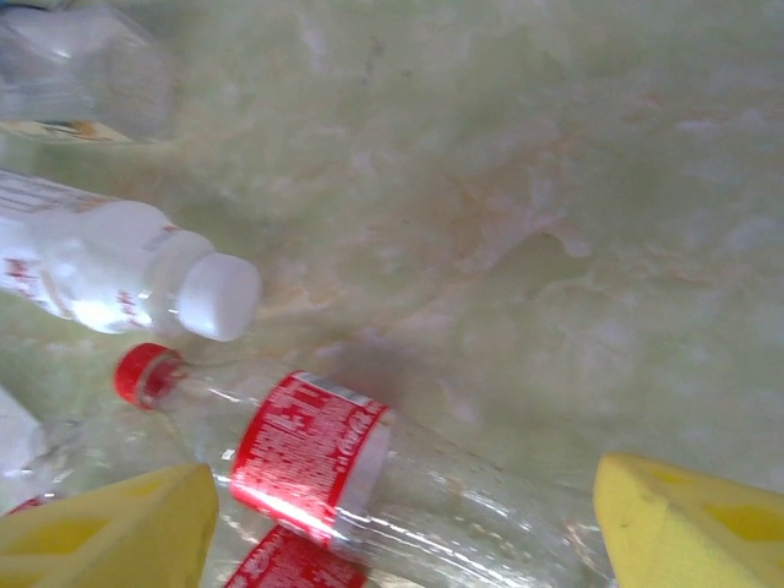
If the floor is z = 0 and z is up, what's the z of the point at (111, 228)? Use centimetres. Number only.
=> 6.1
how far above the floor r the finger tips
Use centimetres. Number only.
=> 14.0
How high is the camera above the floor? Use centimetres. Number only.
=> 23.4
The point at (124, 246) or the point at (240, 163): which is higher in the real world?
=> point at (124, 246)
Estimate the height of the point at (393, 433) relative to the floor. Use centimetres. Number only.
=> 4.1
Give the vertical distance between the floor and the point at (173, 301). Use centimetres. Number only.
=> 5.1
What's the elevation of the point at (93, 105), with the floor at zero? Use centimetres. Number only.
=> 4.3
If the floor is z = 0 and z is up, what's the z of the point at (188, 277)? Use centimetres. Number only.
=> 5.1
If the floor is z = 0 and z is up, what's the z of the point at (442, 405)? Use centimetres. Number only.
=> 0.0
